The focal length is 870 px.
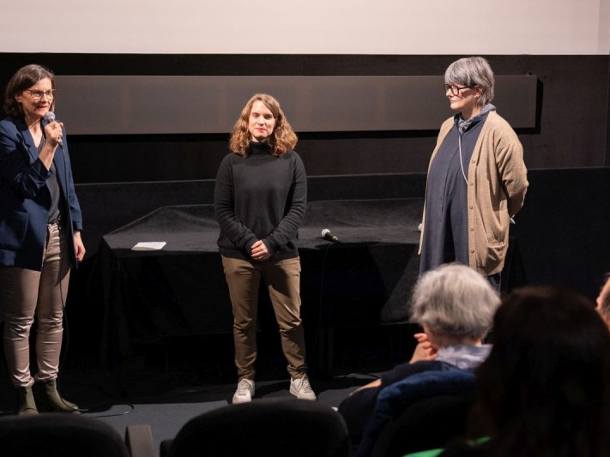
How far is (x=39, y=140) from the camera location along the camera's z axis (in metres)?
3.51

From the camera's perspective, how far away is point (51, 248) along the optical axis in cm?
356

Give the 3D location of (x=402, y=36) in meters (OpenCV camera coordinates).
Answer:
(0.57, -1.12, 5.07)

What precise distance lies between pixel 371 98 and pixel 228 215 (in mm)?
1663

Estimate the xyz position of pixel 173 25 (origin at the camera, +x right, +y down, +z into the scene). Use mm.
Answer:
(-714, -1106, 4735)

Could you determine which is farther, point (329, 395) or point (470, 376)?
point (329, 395)

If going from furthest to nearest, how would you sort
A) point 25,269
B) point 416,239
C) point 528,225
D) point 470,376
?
point 528,225
point 416,239
point 25,269
point 470,376

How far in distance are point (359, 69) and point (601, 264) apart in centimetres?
190

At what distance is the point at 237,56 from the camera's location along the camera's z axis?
485cm

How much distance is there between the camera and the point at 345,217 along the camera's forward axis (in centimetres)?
480

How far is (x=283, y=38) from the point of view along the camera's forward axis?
4909 millimetres

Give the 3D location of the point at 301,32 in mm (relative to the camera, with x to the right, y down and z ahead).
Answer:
(-19, -1110, 4926)

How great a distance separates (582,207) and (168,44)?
8.55 ft

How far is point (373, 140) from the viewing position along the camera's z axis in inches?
201

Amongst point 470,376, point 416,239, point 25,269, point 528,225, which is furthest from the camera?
point 528,225

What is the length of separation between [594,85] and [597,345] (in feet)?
14.6

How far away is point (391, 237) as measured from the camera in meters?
4.41

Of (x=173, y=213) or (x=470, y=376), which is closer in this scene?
(x=470, y=376)

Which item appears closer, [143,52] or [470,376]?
[470,376]

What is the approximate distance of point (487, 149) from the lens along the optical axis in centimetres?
342

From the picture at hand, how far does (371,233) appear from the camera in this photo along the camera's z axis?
14.9ft

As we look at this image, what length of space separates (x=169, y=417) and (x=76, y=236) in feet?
2.90

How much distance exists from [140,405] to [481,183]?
183 centimetres
